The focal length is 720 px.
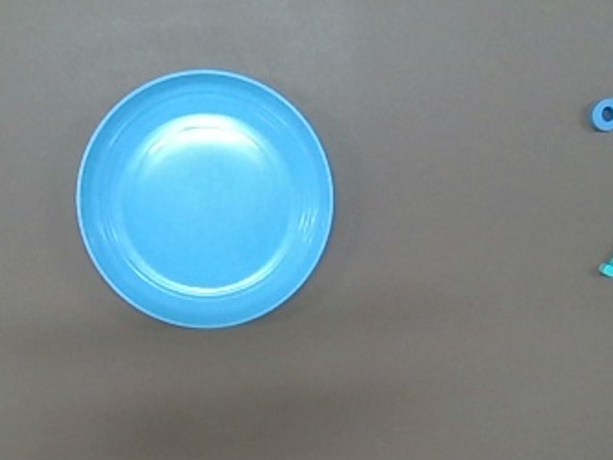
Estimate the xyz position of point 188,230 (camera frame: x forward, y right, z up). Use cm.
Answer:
(56.8, -9.4, -0.1)

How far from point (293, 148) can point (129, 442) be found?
282mm

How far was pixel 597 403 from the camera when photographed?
2.072 feet

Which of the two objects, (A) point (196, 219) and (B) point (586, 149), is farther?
(B) point (586, 149)

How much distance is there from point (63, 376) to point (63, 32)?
0.28m

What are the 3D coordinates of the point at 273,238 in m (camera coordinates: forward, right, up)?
(0.576, -0.027, -0.007)

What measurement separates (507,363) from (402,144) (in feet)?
0.68

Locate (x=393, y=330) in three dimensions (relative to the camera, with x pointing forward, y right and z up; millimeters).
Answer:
(603, 72, -85)

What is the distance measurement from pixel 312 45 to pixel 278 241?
15.4cm

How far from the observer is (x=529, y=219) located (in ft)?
1.99

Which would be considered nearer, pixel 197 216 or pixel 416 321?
pixel 197 216

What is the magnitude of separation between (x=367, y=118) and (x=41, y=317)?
309 mm

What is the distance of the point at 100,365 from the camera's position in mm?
577

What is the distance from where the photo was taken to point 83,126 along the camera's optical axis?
1.825 feet

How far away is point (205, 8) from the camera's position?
559 millimetres

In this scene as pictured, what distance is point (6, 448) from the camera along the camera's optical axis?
574 mm

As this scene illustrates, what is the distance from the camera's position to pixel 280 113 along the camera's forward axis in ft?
1.82

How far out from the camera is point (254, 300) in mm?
570

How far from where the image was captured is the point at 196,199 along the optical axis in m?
0.57
